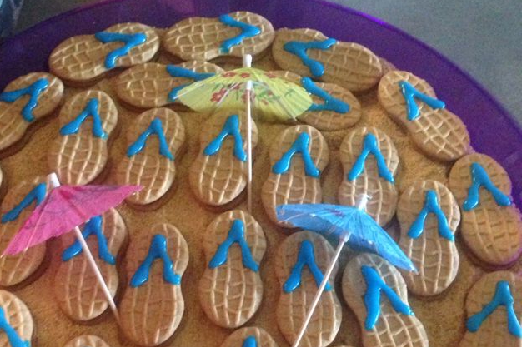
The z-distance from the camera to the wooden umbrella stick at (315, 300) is 0.517 metres.
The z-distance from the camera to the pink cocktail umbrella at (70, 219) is 0.476 metres.
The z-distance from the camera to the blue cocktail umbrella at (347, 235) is 0.488 metres.
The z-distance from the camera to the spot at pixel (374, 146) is 0.574 metres.
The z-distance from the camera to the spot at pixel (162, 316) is 0.533 metres.
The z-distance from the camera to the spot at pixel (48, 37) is 0.633 metres.
